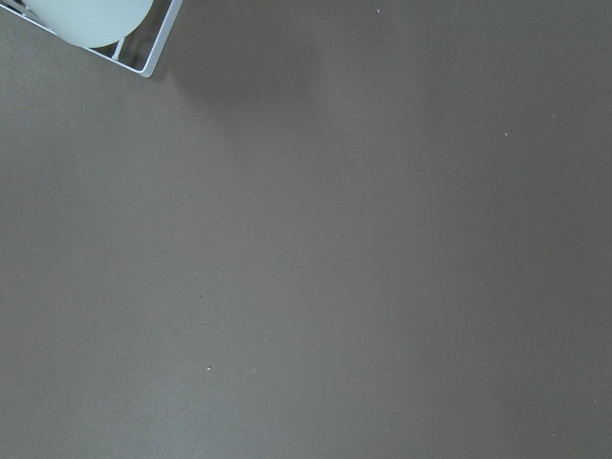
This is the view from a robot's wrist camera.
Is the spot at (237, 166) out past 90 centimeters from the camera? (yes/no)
No.

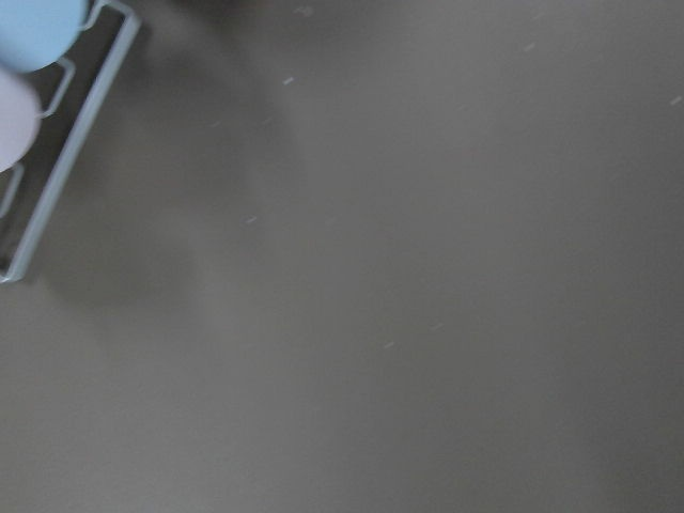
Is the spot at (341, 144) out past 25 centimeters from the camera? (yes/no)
Yes.

